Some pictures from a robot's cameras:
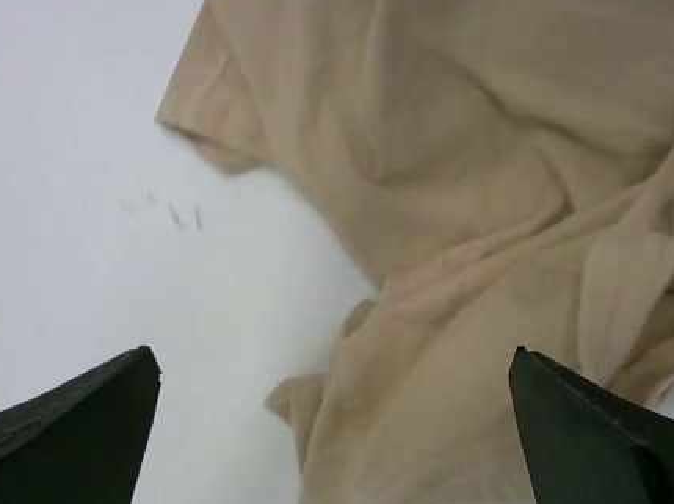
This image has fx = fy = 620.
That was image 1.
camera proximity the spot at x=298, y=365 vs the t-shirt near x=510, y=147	the t-shirt near x=510, y=147
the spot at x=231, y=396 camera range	384 mm
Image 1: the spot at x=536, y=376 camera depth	126 mm
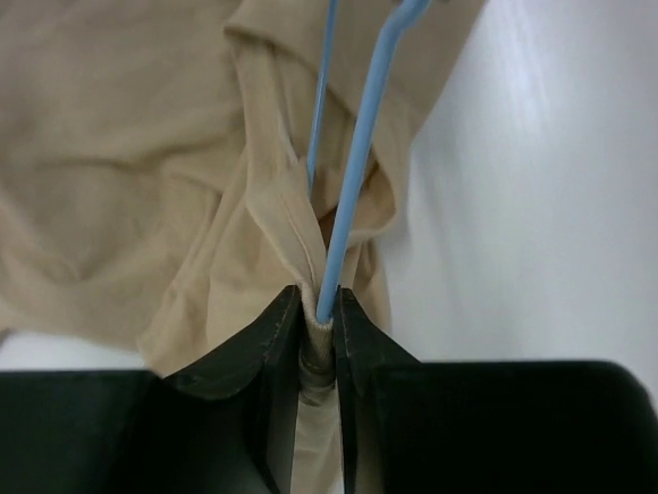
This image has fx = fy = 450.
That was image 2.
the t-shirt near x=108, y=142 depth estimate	252 mm
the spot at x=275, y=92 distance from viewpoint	240 mm
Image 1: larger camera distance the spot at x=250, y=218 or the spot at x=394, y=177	the spot at x=250, y=218
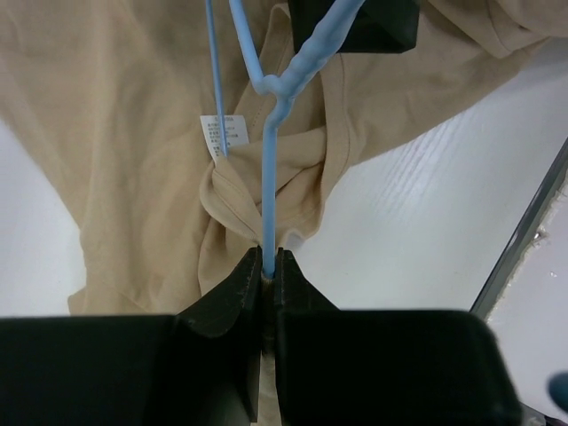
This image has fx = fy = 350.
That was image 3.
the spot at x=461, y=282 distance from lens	272 mm
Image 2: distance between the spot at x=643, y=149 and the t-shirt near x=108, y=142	299 mm
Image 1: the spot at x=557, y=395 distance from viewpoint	113 mm
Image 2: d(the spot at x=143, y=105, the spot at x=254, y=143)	71 mm
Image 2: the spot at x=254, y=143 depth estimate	240 mm
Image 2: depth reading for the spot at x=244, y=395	63 mm
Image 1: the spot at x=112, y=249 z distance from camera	418 mm
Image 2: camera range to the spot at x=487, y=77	250 mm
